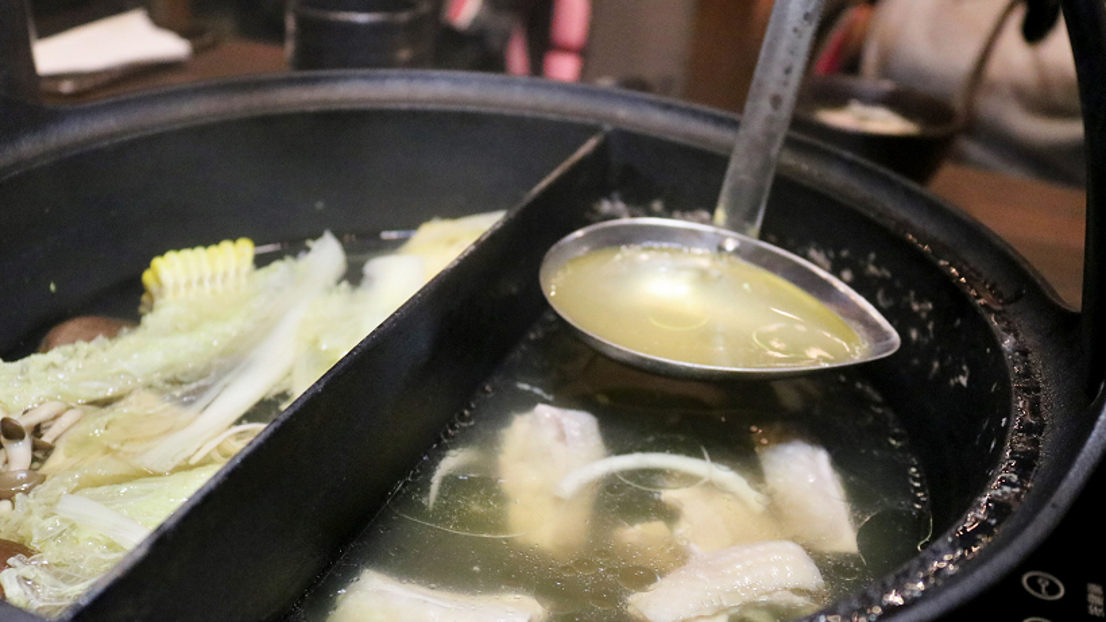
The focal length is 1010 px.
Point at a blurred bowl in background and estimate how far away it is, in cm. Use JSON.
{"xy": [878, 122], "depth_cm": 60.5}
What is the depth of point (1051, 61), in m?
0.813
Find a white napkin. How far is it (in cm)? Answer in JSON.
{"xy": [108, 45], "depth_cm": 65.1}
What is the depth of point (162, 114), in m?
0.425
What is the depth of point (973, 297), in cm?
36.3
